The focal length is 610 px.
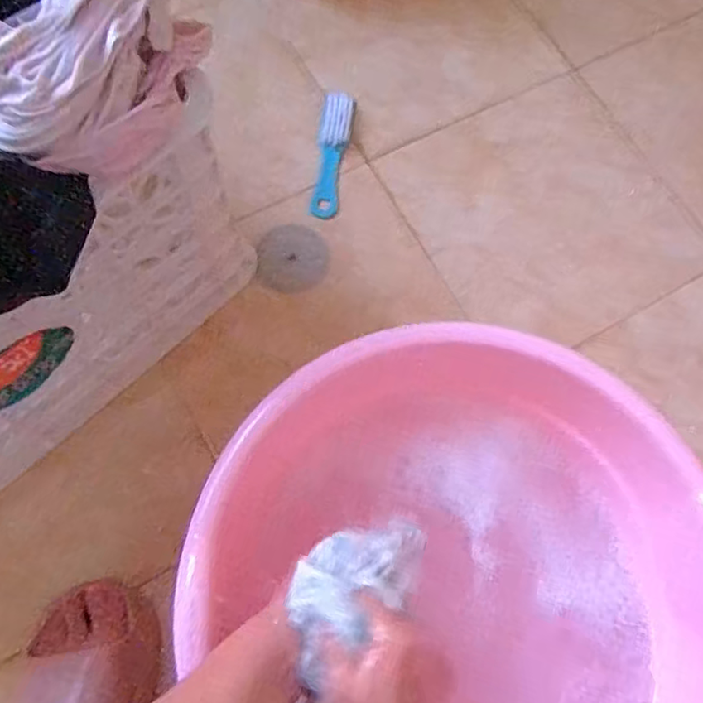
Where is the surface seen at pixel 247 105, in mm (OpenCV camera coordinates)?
(-123, -289, 707)

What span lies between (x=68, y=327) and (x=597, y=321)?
1.692 feet

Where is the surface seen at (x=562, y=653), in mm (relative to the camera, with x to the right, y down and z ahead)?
(168, 240, 495)

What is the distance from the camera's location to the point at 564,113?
74.1 centimetres

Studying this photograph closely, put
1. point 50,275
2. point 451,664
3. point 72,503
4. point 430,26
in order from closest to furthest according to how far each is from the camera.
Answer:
point 50,275 → point 451,664 → point 72,503 → point 430,26

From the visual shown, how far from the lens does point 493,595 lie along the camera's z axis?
0.513 metres

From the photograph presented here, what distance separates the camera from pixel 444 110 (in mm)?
732

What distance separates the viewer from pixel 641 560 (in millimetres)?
504

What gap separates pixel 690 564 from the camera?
0.456 m

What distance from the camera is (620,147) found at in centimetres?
73.5

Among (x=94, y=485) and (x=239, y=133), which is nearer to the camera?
(x=94, y=485)

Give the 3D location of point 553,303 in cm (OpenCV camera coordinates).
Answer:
(21.5, -5.2, 65.5)

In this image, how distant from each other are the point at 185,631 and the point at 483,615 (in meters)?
0.245

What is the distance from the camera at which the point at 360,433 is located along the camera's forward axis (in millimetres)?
512

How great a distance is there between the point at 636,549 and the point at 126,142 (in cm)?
49.2

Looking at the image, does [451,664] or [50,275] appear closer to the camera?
[50,275]

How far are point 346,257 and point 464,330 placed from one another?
0.212 metres

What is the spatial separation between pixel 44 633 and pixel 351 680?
305 mm

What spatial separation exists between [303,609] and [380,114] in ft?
1.844

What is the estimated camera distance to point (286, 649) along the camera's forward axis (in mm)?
373

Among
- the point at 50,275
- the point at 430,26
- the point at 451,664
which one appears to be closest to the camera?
the point at 50,275

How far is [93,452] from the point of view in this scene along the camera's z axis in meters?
0.588

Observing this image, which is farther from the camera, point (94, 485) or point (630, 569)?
point (94, 485)
